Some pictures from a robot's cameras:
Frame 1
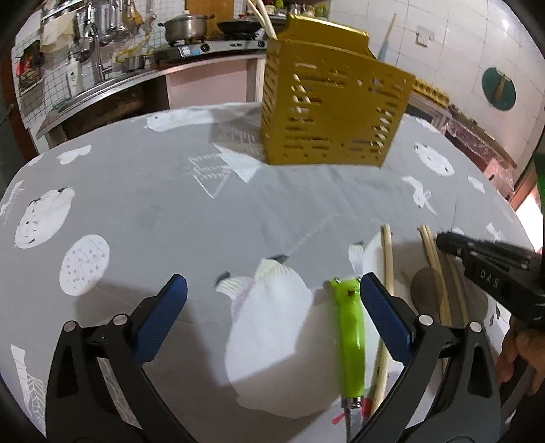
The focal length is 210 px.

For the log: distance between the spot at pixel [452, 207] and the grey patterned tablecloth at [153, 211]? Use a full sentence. The Euclidean distance from the spot at pixel [452, 207] to the grey patterned tablecloth at [153, 211] measures 350 mm.
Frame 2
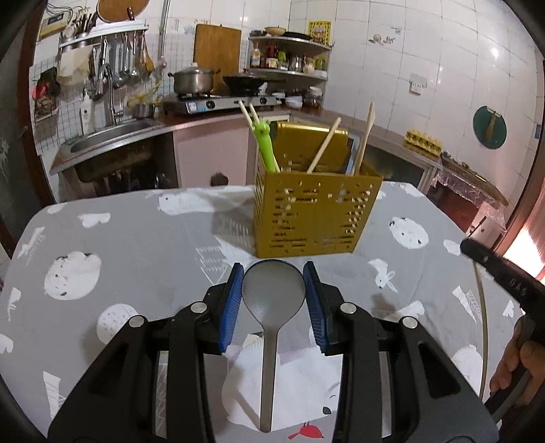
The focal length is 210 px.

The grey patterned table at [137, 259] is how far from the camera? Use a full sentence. Measured from the camera, the grey patterned table at [137, 259] is 244 mm away.
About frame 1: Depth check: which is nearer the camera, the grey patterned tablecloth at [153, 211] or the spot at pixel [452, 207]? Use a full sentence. From the camera's viewpoint, the closer of the grey patterned tablecloth at [153, 211] and the spot at pixel [452, 207] is the grey patterned tablecloth at [153, 211].
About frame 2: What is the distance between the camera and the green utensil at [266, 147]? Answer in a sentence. The distance between the camera and the green utensil at [266, 147] comes out to 251 mm.
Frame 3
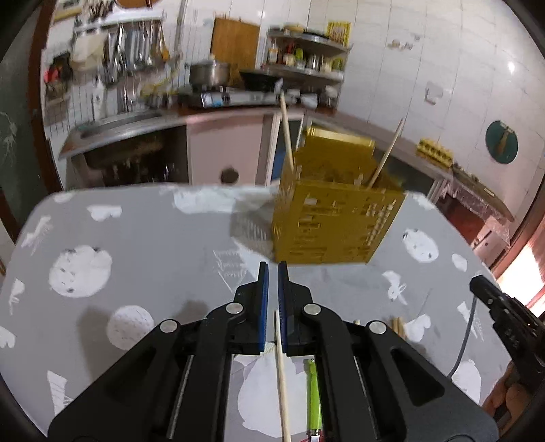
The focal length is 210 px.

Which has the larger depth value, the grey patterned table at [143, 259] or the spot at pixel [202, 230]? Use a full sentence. Looking at the grey patterned table at [143, 259] and the spot at pixel [202, 230], the one further back is the spot at pixel [202, 230].
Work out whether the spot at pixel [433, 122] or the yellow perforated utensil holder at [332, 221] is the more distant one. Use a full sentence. Comparing the spot at pixel [433, 122] with the yellow perforated utensil holder at [332, 221], the object at greater depth is the spot at pixel [433, 122].
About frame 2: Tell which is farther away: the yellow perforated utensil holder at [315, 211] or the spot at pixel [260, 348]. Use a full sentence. Of the yellow perforated utensil holder at [315, 211] and the spot at pixel [260, 348], the more distant from the viewpoint is the yellow perforated utensil holder at [315, 211].
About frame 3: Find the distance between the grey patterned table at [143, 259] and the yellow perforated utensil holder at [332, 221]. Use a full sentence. A straight line from the grey patterned table at [143, 259] to the yellow perforated utensil holder at [332, 221] would be 250 mm long.
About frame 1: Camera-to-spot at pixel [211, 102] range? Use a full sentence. The z-distance from the camera to the spot at pixel [211, 102] is 1018 mm.
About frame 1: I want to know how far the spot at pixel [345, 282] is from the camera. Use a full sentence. The spot at pixel [345, 282] appears at a camera distance of 128 mm.
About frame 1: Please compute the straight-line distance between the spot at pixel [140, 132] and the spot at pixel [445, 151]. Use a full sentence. The spot at pixel [445, 151] lies at a distance from the spot at pixel [140, 132] of about 584 mm.
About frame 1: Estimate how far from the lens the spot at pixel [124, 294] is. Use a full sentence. The range from the camera to the spot at pixel [124, 294] is 112 mm.
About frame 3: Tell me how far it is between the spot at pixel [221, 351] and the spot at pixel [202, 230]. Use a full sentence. Taking depth into account, the spot at pixel [221, 351] and the spot at pixel [202, 230] are 264 mm apart.
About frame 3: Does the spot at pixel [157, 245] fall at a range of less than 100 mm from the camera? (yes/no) No.
